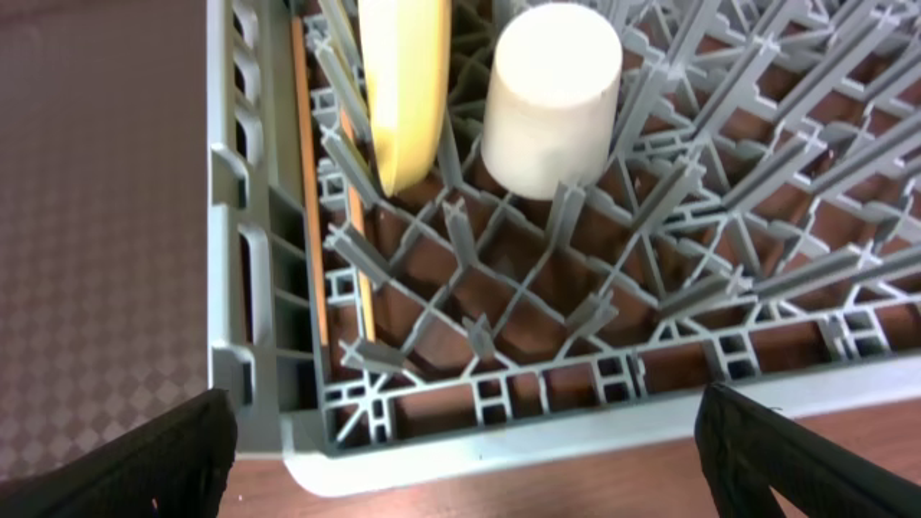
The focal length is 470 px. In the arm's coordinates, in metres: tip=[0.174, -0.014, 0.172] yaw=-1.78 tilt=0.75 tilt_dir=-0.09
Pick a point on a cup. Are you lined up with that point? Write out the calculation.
Cup: pixel (549, 98)
Going straight down, the gripper lands at: (491, 415)
Error right in the picture ≈ 0.033 m
Error up in the picture ≈ 0.136 m
Picture right, in the arm's axes = (cos(yaw), sin(yaw)) = (cos(-1.78), sin(-1.78)) = (-0.208, -0.978)
Picture up, in the arm's axes = (-sin(yaw), cos(yaw)) = (0.978, -0.208)
Move = error right × picture right + error up × picture up = 0.033 × (-0.208, -0.978) + 0.136 × (0.978, -0.208) = (0.126, -0.061) m
Target = tip + move = (0.174, -0.014) + (0.126, -0.061) = (0.300, -0.075) m
Length of the move = √(0.126² + (-0.061)²) = 0.140 m
Lined up (within 0.02 m)? 0.140 ≥ 0.02, so no
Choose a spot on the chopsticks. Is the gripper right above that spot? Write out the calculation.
Chopsticks: pixel (311, 187)
Going straight down, the gripper lands at: (491, 415)
Error right in the picture ≈ -0.113 m
Error up in the picture ≈ 0.139 m
Picture right, in the arm's axes = (cos(yaw), sin(yaw)) = (cos(-1.78), sin(-1.78)) = (-0.208, -0.978)
Picture up, in the arm's axes = (-sin(yaw), cos(yaw)) = (0.978, -0.208)
Move = error right × picture right + error up × picture up = -0.113 × (-0.208, -0.978) + 0.139 × (0.978, -0.208) = (0.159, 0.082) m
Target = tip + move = (0.174, -0.014) + (0.159, 0.082) = (0.333, 0.068) m
Length of the move = √(0.159² + 0.082²) = 0.179 m
Lined up (within 0.02 m)? 0.179 ≥ 0.02, so no
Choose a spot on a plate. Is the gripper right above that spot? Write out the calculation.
Plate: pixel (396, 87)
Going straight down, the gripper lands at: (491, 415)
Error right in the picture ≈ -0.027 m
Error up in the picture ≈ 0.118 m
Picture right, in the arm's axes = (cos(yaw), sin(yaw)) = (cos(-1.78), sin(-1.78)) = (-0.208, -0.978)
Picture up, in the arm's axes = (-sin(yaw), cos(yaw)) = (0.978, -0.208)
Move = error right × picture right + error up × picture up = -0.027 × (-0.208, -0.978) + 0.118 × (0.978, -0.208) = (0.121, 0.002) m
Target = tip + move = (0.174, -0.014) + (0.121, 0.002) = (0.295, -0.012) m
Length of the move = √(0.121² + 0.002²) = 0.121 m
Lined up (within 0.02 m)? 0.121 ≥ 0.02, so no
